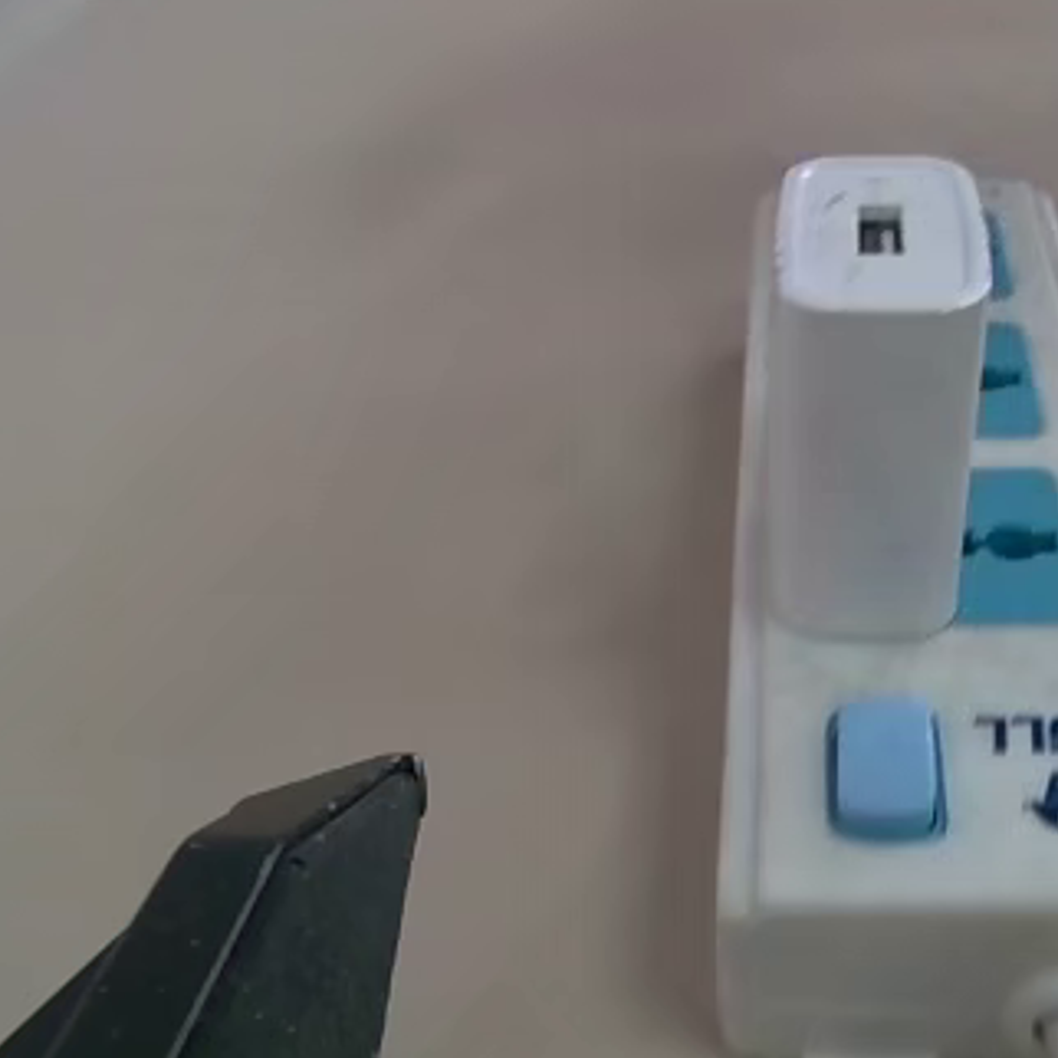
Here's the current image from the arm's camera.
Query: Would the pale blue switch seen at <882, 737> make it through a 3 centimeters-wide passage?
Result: Yep.
